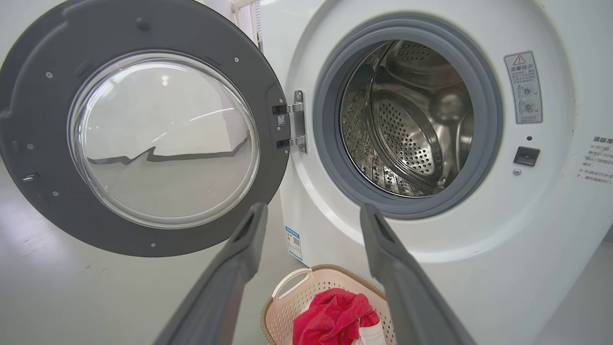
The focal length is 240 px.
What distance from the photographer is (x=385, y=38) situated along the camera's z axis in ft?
1.160

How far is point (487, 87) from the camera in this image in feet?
0.942

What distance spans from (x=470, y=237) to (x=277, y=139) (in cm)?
39.4

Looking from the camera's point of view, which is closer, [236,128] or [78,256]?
[236,128]

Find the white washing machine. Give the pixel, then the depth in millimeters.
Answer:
(479, 230), 351 millimeters

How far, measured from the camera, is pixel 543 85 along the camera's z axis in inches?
9.85

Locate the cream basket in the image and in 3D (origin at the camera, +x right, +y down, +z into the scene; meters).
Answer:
[291, 306], at (-0.027, 0.297, 0.514)

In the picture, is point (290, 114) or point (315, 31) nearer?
point (315, 31)

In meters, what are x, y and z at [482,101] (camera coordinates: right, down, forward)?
(0.227, -0.088, 0.295)

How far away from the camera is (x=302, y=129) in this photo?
552mm

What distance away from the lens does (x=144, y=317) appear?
0.615 m

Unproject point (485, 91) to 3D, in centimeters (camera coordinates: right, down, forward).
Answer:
(22.8, -10.0, 29.0)

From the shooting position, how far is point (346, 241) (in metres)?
0.548

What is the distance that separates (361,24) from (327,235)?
453mm

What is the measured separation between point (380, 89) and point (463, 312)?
0.585 m

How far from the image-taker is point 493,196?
1.068 ft

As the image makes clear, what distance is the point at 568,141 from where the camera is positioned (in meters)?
0.243

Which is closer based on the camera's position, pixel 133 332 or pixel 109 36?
pixel 109 36

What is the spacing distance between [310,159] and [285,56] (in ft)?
0.769
